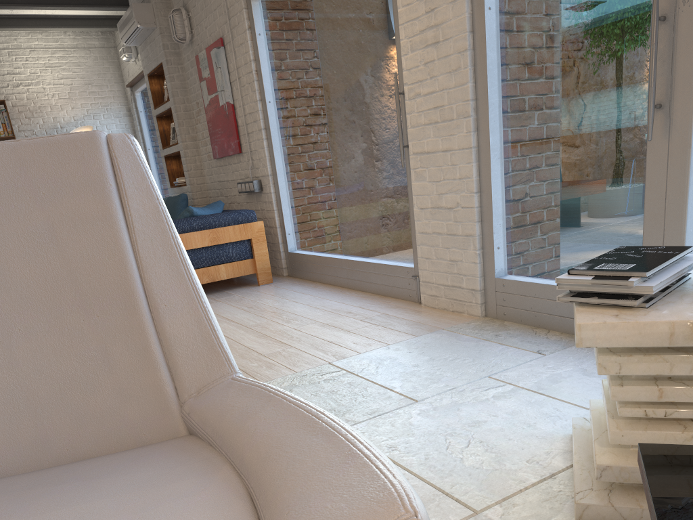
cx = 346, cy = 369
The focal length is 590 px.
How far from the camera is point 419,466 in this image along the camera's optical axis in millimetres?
1775

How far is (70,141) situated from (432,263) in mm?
2576

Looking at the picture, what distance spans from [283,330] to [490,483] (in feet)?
6.99

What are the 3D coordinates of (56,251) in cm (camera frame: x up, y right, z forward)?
(23, -55, 113)

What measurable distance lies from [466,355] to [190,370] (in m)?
1.77

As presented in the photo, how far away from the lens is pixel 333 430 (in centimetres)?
84

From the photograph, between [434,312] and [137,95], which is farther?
[137,95]

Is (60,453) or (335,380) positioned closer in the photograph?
(60,453)

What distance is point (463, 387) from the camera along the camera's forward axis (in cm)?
233

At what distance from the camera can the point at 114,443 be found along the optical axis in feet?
3.76

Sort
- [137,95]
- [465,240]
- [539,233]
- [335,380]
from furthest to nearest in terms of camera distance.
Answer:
[137,95]
[465,240]
[539,233]
[335,380]

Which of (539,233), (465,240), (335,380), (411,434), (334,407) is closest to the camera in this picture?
(411,434)

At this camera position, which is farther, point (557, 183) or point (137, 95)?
point (137, 95)

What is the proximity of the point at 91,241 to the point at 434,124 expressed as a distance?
249cm

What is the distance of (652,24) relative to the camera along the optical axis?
2054mm

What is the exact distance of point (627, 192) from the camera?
7.98 ft

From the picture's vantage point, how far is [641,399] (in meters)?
1.34

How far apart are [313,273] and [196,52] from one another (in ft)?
8.88

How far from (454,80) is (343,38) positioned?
1.24 metres

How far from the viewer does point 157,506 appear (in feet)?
2.85

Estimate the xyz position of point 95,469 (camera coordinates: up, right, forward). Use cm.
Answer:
(-18, -44, 104)

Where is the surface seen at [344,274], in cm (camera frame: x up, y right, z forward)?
(73, -1, 450)

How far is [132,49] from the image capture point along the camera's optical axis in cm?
737
